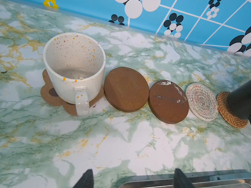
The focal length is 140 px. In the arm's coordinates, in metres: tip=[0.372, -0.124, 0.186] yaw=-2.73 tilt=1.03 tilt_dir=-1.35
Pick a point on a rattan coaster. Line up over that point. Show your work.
Rattan coaster: at (226, 110)
Where the gripper would land: (102, 181)
Gap right in the image ≈ 0.330 m
Gap up in the image ≈ 0.160 m
Image right, in the arm's axes = (cos(yaw), sin(yaw)) = (cos(-2.73), sin(-2.73)) = (-0.916, -0.400)
Image up, in the arm's axes = (-sin(yaw), cos(yaw)) = (0.400, -0.916)
Move = gap right · image right + gap up · image up = 0.330 · (-0.916, -0.400) + 0.160 · (0.400, -0.916) = (-0.238, -0.279) m
Goal = tip + move = (0.372, -0.124) + (-0.238, -0.279) = (0.134, -0.403) m
Length of the move = √((-0.238)² + (-0.279)²) = 0.367 m
Lined up before the move (within 0.02 m)? 0.367 ≥ 0.02, so no
